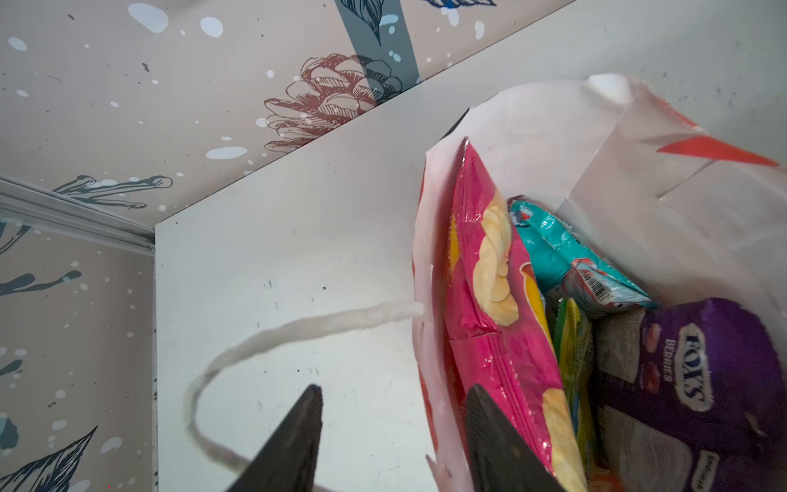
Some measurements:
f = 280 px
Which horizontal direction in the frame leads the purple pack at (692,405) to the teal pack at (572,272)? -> left
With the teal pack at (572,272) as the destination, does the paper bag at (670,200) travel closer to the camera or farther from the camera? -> farther
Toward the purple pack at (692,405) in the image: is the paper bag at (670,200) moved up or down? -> down
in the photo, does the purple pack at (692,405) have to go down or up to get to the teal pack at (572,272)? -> up
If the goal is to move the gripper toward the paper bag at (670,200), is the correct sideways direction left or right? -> right
